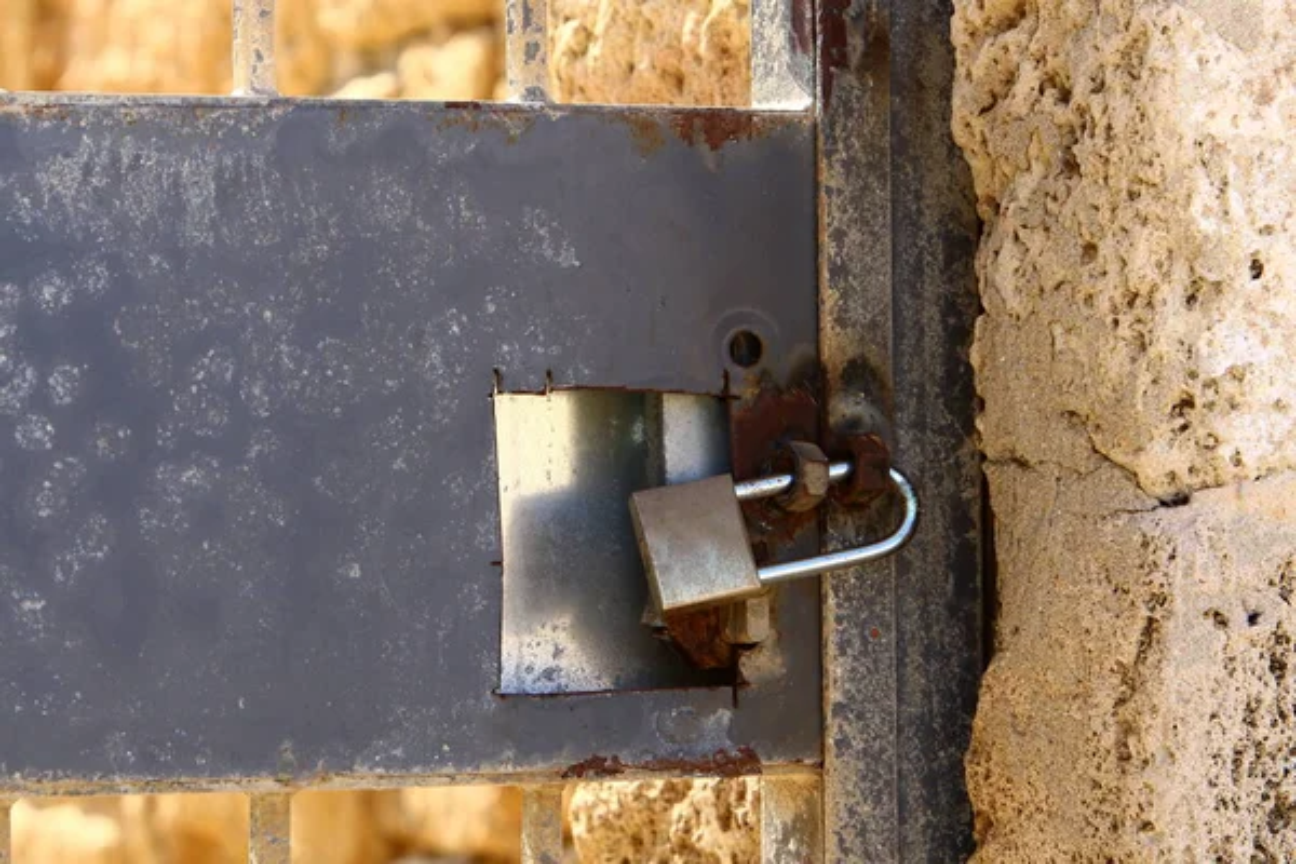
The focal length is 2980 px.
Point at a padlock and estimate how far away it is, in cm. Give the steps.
Position in the image: (722, 545)
Opposite edges: (640, 549), (916, 521)
Apparent span = √((916 - 640)² + (549 - 521)²) = 277 px
Physical span ≈ 9.2 cm
Distance from the camera = focal length · physical span / apparent span = 2980 · 9.2 / 277 = 99.0 cm
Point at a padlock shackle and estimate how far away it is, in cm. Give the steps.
Position in the image: (845, 554)
Opposite edges: (757, 573), (916, 513)
Apparent span = √((916 - 757)² + (573 - 513)²) = 170 px
Physical span ≈ 5.7 cm
Distance from the camera = focal length · physical span / apparent span = 2980 · 5.7 / 170 = 99.9 cm
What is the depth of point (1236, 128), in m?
0.89
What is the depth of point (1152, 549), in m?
0.90
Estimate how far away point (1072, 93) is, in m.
0.93
